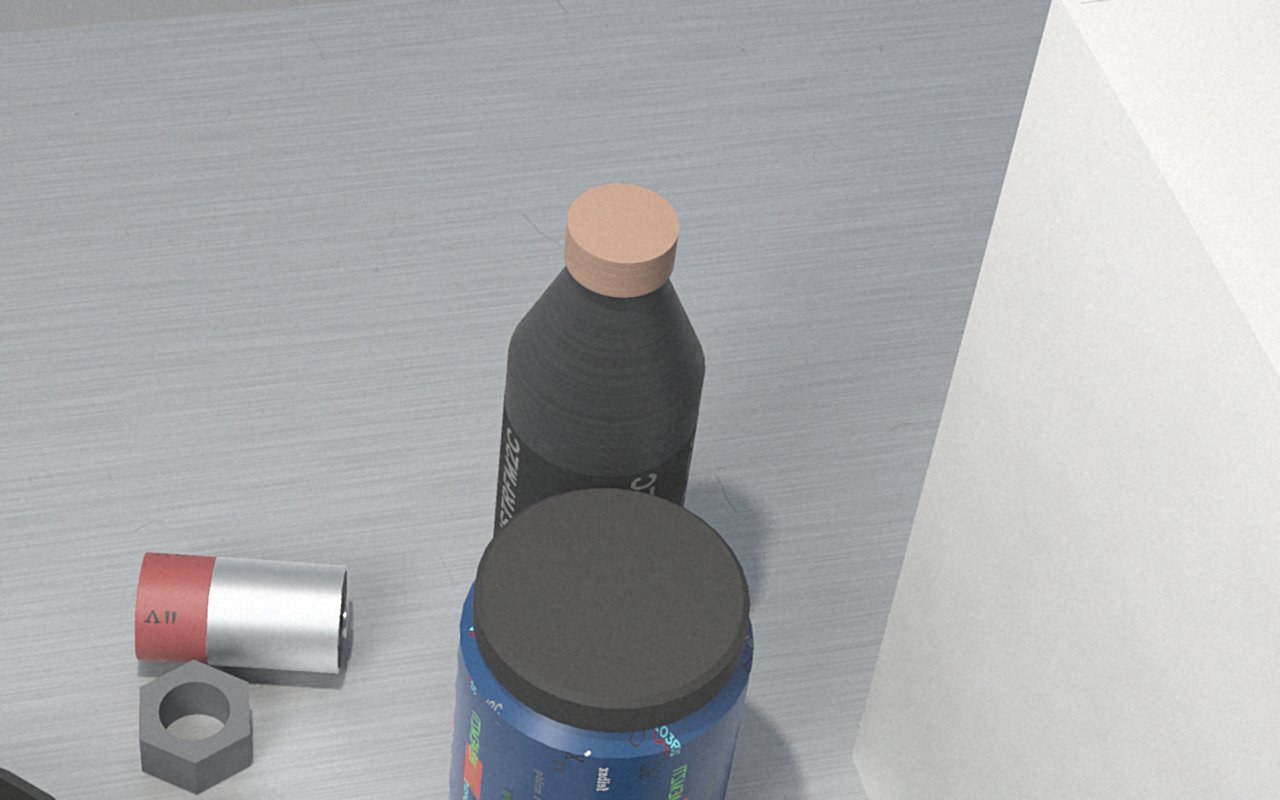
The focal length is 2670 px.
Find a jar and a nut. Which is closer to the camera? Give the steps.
Jar: pixel (601, 655), depth ~ 70.2 cm
Nut: pixel (188, 699), depth ~ 80.2 cm
Comparison: 70.2 < 80.2
Closer: jar
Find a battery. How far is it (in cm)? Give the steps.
Position in the image: (241, 612)
Edge pixels: (136, 605), (347, 619)
Apparent size = sqrt((347 - 136)**2 + (619 - 605)**2) = 211 px
Physical size ~ 6.3 cm
Distance = focal length * physical size / apparent size = 2670 * 6.3 / 211 = 79.7 cm
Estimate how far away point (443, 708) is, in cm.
81.8
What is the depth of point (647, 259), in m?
0.703
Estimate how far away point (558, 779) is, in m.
0.715
